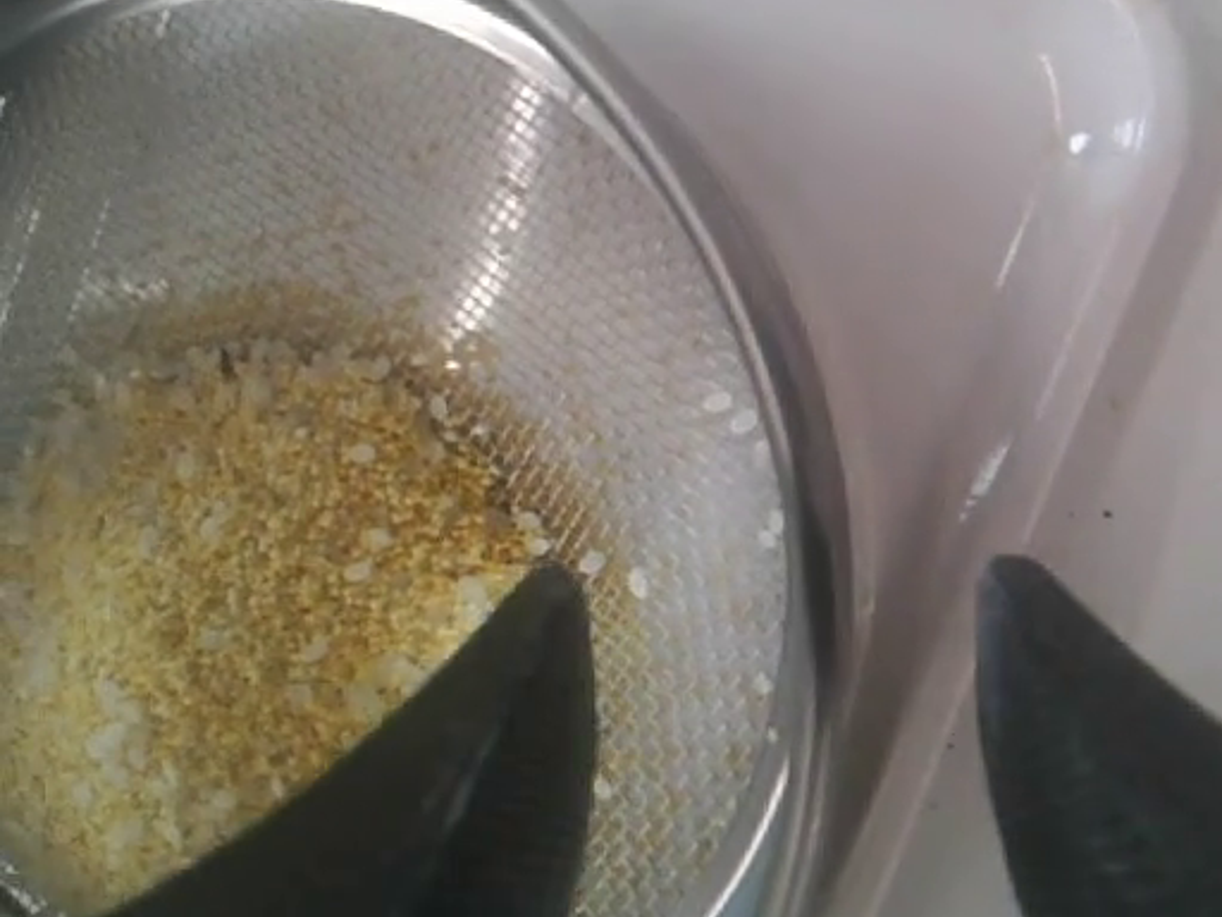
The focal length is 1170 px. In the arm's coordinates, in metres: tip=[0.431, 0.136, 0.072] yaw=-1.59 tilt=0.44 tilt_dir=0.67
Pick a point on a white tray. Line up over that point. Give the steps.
White tray: pixel (920, 68)
Going straight down, the gripper lands at: (879, 558)
Offset right in the picture ≈ 0.004 m
Offset up in the picture ≈ 0.075 m
Picture right, in the arm's axes = (cos(yaw), sin(yaw)) = (cos(-1.59), sin(-1.59)) = (-0.019, -1.000)
Picture up, in the arm's axes = (-sin(yaw), cos(yaw)) = (1.000, -0.019)
Move = offset right * picture right + offset up * picture up = 0.004 * (-0.019, -1.000) + 0.075 * (1.000, -0.019) = (0.075, -0.005) m
Goal = tip + move = (0.431, 0.136) + (0.075, -0.005) = (0.506, 0.131) m
Distance to move = sqrt(0.075^2 + (-0.005)^2) = 0.075 m
Lined up to begin with (within 0.02 m)? 0.075 >= 0.02, so no
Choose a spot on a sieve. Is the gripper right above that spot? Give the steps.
Sieve: pixel (294, 115)
Going straight down, the gripper lands at: (879, 558)
Offset right in the picture ≈ -0.097 m
Offset up in the picture ≈ 0.068 m
Picture right, in the arm's axes = (cos(yaw), sin(yaw)) = (cos(-1.59), sin(-1.59)) = (-0.019, -1.000)
Picture up, in the arm's axes = (-sin(yaw), cos(yaw)) = (1.000, -0.019)
Move = offset right * picture right + offset up * picture up = -0.097 * (-0.019, -1.000) + 0.068 * (1.000, -0.019) = (0.070, 0.096) m
Goal = tip + move = (0.431, 0.136) + (0.070, 0.096) = (0.501, 0.232) m
Distance to move = sqrt(0.070^2 + 0.096^2) = 0.119 m
Lined up (within 0.02 m)? 0.119 >= 0.02, so no
